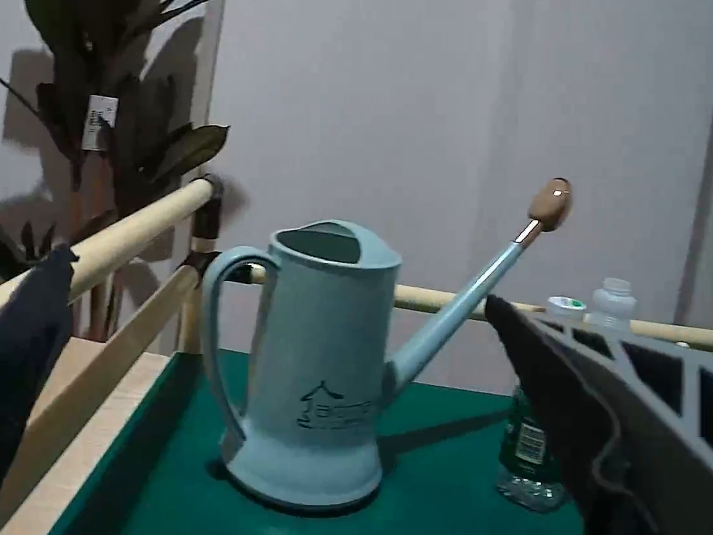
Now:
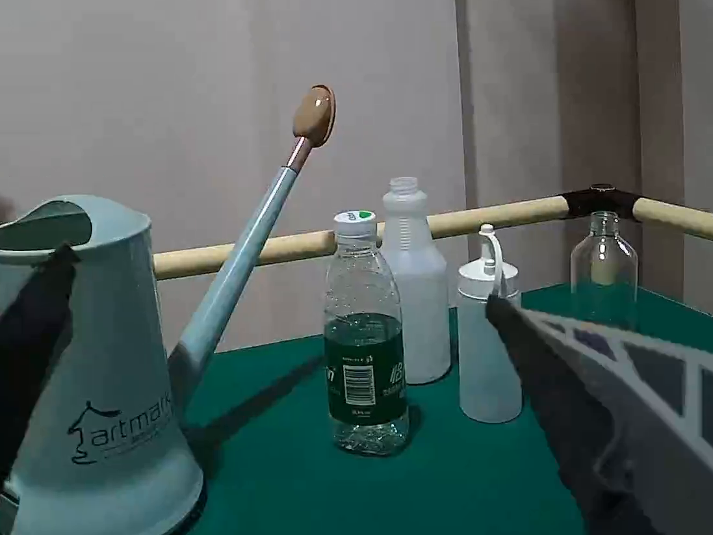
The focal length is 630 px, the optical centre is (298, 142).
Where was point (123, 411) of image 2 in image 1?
[345, 397]
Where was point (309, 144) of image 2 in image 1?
[540, 228]
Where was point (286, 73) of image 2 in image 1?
[524, 143]
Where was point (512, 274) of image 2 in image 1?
hidden
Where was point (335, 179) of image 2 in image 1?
[545, 256]
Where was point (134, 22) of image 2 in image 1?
[391, 64]
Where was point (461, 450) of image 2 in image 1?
hidden
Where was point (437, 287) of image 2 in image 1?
hidden
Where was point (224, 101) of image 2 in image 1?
[456, 154]
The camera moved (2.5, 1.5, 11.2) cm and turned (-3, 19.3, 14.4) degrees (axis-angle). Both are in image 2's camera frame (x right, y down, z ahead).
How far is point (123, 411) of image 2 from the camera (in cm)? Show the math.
Same point in image 1: (345, 397)
Lens distortion: too large to triangulate
Estimated depth ≈ 37.7 cm
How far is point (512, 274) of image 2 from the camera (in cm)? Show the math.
Same point in image 1: hidden, so can't triangulate
Estimated depth ≈ 49.7 cm
